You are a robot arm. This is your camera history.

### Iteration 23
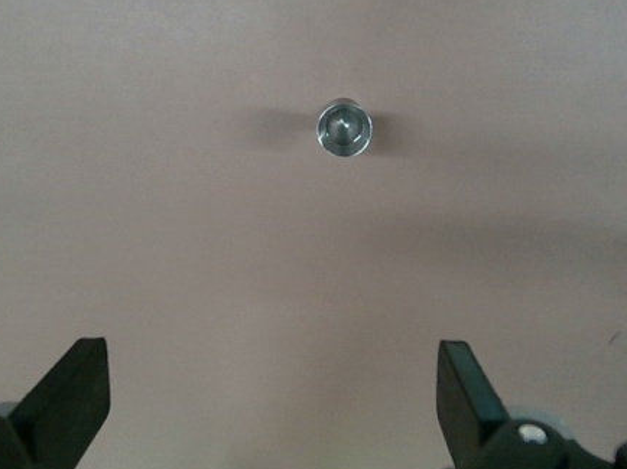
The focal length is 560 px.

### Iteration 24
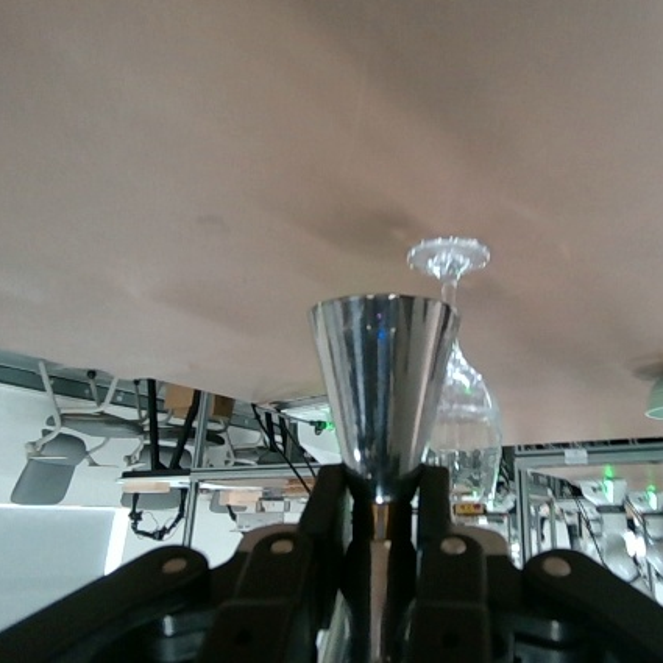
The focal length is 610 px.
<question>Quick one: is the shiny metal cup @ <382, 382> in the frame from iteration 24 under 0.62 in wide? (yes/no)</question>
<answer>No</answer>
